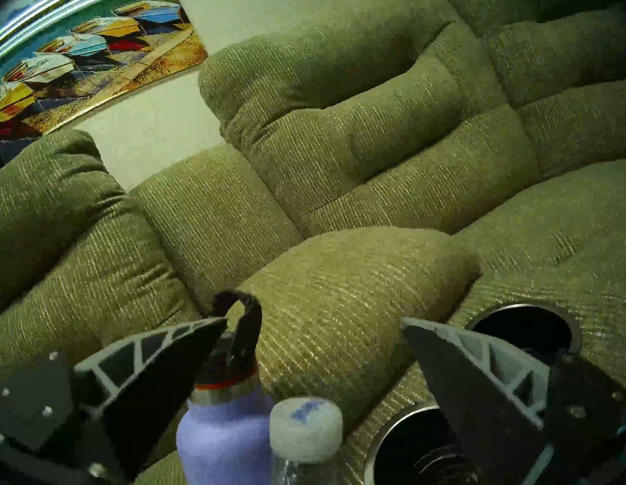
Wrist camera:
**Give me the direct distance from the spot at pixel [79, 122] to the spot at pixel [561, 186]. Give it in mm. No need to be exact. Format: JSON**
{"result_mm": 1328}

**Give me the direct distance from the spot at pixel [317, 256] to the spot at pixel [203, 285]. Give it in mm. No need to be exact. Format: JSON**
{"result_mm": 305}

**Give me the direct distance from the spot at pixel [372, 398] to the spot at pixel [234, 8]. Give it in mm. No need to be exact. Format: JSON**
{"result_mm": 1327}

